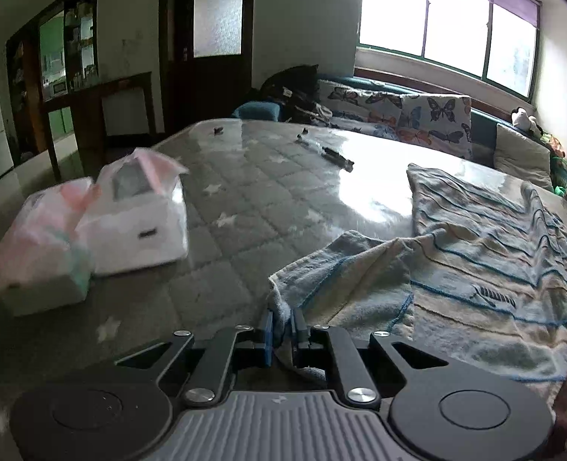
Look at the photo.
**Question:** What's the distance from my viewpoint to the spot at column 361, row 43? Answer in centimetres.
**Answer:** 215

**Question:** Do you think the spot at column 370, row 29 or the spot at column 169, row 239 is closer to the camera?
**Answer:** spot at column 169, row 239

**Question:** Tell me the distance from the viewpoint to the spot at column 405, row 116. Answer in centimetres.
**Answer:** 160

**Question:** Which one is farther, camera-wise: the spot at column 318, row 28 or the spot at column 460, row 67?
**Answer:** spot at column 460, row 67

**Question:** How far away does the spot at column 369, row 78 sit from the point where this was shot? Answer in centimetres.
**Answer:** 193

